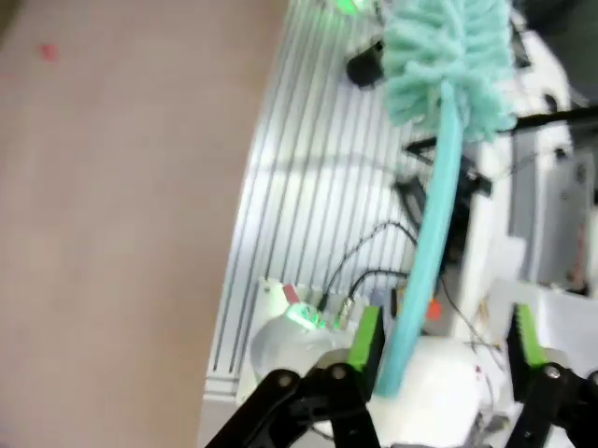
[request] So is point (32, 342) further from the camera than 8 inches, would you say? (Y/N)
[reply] Y
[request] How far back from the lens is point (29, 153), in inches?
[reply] approximately 10.5 inches
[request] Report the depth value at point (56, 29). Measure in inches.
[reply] approximately 10.3 inches
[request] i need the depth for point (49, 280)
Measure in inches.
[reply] approximately 11.2 inches
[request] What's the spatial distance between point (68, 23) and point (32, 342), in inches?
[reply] approximately 14.6 inches
